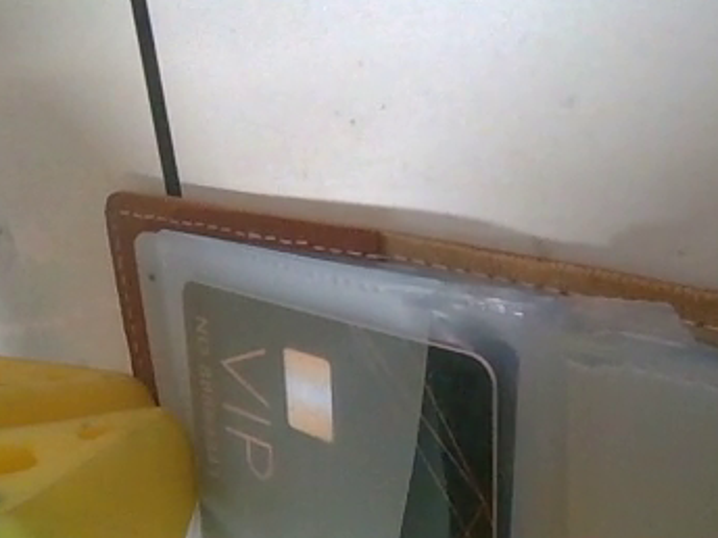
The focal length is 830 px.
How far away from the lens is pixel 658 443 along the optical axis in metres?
0.07

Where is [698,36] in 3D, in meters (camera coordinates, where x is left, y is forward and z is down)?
(-0.029, 0.070, -0.020)

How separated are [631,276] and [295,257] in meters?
0.04

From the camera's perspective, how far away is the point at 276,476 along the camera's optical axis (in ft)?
0.37

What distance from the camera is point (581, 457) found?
0.258 feet

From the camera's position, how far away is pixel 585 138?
0.08 m

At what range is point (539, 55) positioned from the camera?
8.1 cm

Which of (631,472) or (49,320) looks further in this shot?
(49,320)

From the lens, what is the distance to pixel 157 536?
11.7 cm

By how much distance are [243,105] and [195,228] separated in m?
0.02

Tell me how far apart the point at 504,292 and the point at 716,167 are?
2.4cm

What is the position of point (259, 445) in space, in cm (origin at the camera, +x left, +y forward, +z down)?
(1.4, 11.6, 2.5)

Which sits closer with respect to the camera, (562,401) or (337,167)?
(562,401)

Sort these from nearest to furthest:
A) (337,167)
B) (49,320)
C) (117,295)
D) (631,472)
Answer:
1. (631,472)
2. (337,167)
3. (117,295)
4. (49,320)

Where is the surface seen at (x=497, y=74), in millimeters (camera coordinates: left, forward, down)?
(-14, 85, -20)

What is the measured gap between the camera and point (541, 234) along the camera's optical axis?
0.280 ft

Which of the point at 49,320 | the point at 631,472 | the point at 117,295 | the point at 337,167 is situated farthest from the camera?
the point at 49,320

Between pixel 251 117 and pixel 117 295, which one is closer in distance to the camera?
pixel 251 117

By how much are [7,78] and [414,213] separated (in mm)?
96

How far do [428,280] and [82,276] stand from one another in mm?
87

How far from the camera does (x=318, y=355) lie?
0.10 metres

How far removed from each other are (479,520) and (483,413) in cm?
1.2

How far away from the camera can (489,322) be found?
84 millimetres
